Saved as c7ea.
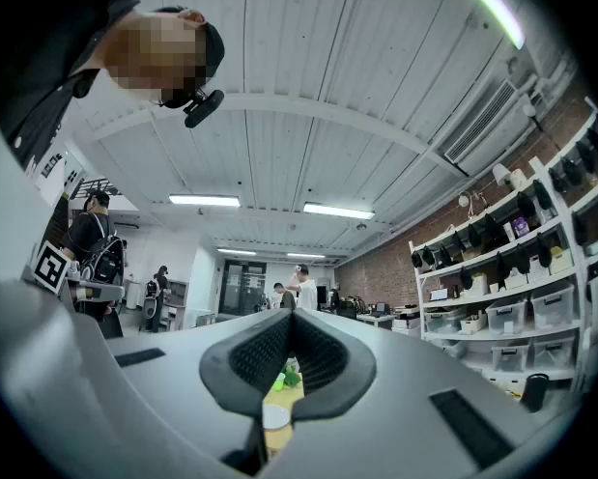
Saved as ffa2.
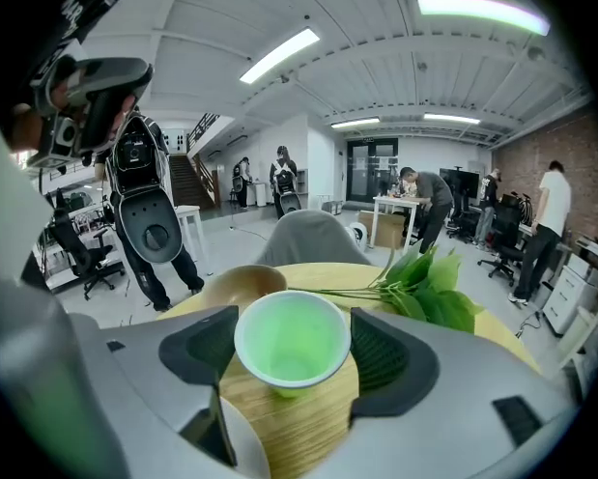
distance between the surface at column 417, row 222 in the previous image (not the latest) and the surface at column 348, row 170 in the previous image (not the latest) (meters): 1.87
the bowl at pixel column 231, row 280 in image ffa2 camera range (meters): 0.22
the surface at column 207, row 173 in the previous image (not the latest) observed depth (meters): 1.98
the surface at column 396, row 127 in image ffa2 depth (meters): 3.34
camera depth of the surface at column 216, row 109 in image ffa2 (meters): 2.21
